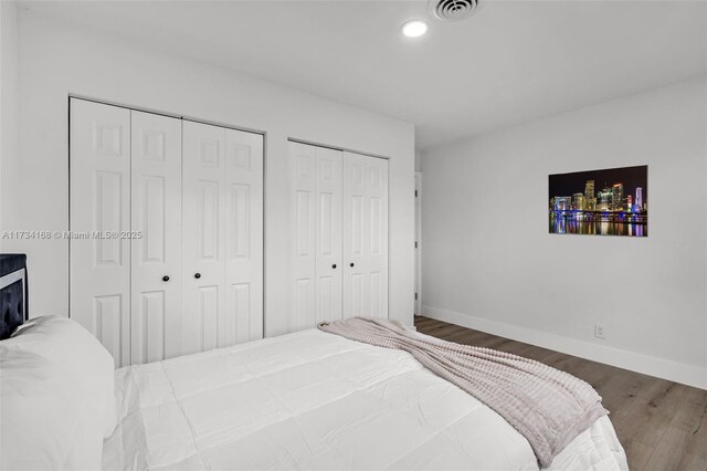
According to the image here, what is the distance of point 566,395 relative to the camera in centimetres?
145

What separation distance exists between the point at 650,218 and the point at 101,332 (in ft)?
14.8

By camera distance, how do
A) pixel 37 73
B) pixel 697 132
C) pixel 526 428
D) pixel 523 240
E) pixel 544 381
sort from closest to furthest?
pixel 526 428
pixel 544 381
pixel 37 73
pixel 697 132
pixel 523 240

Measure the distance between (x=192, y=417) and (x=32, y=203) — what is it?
1665 millimetres

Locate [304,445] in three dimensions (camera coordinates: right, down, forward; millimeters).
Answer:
(-170, 722, 1142)

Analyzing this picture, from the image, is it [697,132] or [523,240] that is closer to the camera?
[697,132]

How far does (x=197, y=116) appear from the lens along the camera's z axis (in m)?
2.47

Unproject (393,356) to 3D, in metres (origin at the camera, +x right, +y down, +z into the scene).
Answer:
(0.24, 0.71, 1.94)

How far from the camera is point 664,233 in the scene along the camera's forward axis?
2955 mm

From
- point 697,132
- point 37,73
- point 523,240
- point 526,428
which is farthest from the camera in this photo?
point 523,240

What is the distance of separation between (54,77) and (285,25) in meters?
1.44

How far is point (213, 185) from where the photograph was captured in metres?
2.57

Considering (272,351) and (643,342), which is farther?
(643,342)

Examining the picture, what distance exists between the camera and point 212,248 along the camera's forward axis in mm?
2564

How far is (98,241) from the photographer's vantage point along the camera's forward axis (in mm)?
2154

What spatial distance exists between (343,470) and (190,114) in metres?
2.45

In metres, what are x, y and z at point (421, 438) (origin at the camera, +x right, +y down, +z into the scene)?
(0.24, 0.72, 1.18)

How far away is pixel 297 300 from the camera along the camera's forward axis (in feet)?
9.94

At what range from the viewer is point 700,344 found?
277 centimetres

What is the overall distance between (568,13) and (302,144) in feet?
6.92

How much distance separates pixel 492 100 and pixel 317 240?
7.14 feet

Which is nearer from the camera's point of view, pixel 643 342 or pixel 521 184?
pixel 643 342

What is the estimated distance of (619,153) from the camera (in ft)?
10.6
